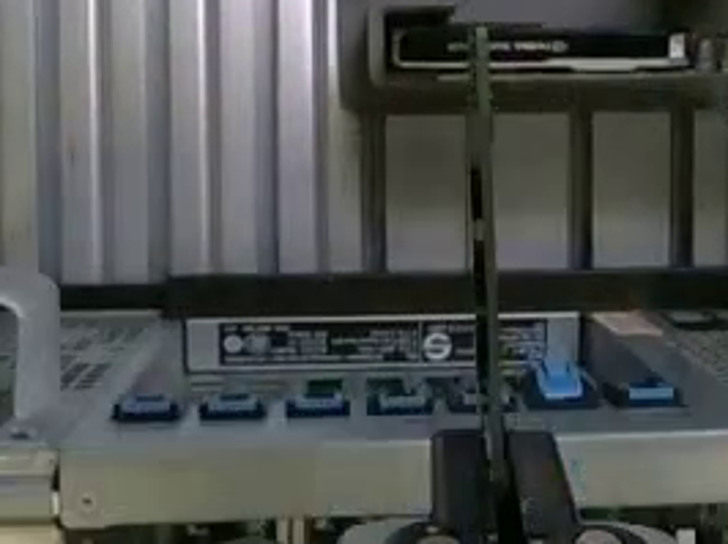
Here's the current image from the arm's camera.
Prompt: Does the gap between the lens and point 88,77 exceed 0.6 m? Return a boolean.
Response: false

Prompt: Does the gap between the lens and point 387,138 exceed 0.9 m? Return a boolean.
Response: false

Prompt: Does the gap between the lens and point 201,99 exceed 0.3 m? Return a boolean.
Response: true

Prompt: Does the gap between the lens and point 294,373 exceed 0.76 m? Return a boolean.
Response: false

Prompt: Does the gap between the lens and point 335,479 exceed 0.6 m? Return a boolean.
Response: false

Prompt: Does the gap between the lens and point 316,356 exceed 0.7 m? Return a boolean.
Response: false

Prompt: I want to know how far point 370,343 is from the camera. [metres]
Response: 0.398 m

